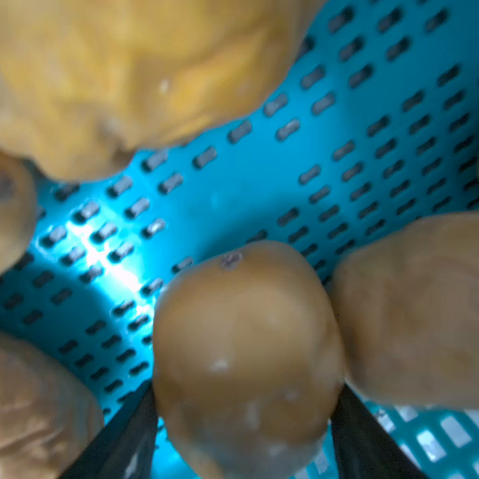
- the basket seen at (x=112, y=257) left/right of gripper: left
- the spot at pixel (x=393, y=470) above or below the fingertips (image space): below
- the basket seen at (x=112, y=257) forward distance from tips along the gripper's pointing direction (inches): 0.9
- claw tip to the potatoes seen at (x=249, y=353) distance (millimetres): 34
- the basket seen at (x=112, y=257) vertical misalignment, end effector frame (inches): up by 1.5
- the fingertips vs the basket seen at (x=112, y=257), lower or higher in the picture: lower
